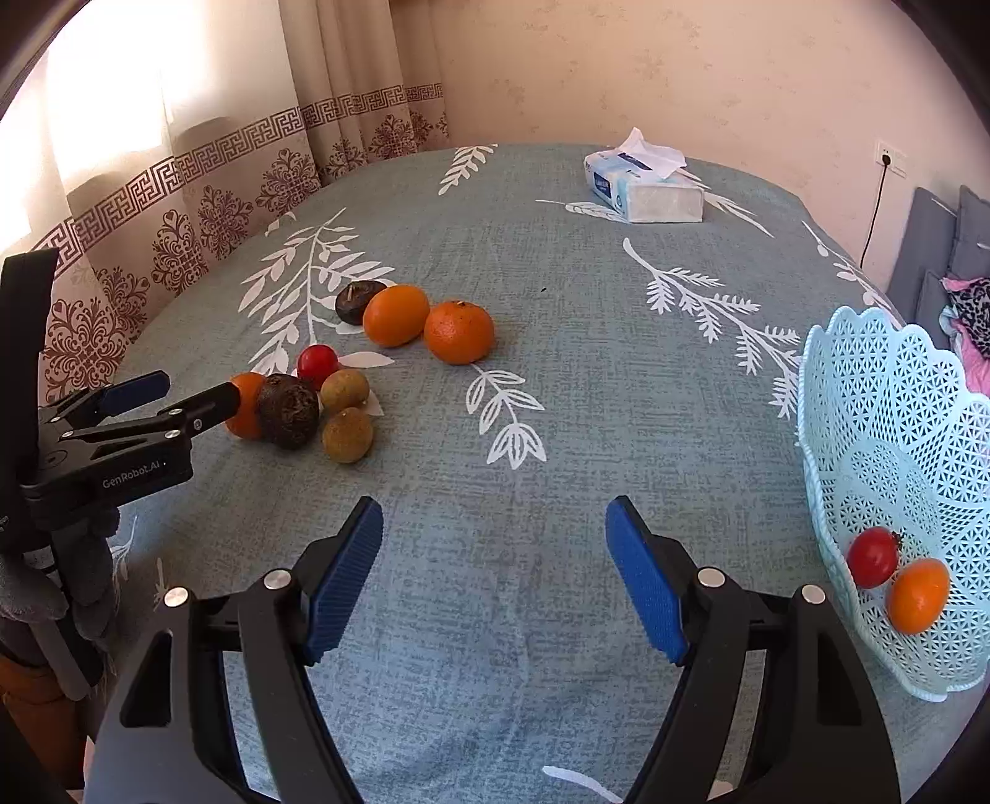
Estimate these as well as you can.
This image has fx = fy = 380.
### Which half of the picture would contain the dark fruit located at [286, 403], left or right, after a flip that keeps the left and right edges where they are?
left

### Would the horizontal pixel coordinate of the centre be larger than that of the dark fruit located at [286, 403]?
yes

